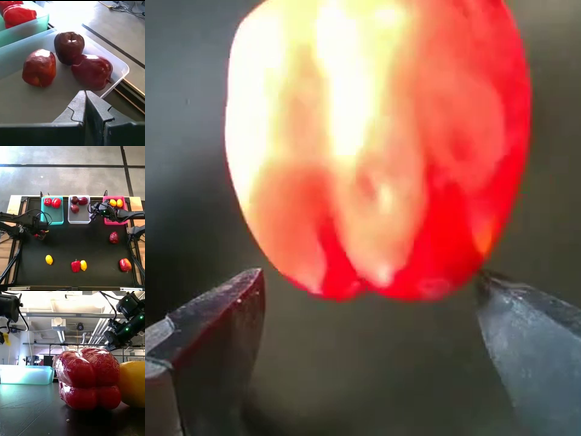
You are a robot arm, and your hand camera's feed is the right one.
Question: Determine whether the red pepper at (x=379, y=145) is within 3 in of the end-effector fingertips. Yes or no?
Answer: yes

